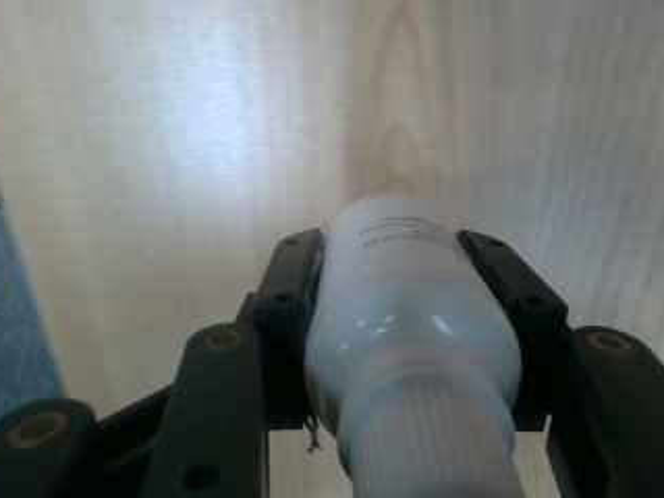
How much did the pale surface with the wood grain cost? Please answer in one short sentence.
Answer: The cost of the surface cannot be determined from the photo.
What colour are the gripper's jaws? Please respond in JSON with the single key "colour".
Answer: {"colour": "black"}
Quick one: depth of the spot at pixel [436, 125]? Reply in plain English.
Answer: Somewhere near 12.8cm.
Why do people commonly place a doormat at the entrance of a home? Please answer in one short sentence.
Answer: A doormat allows people to wipe dirt and moisture from their shoes before entering.
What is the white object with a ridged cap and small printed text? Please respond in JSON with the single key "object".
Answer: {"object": "bottle"}
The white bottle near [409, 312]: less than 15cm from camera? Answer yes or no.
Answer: Yes.
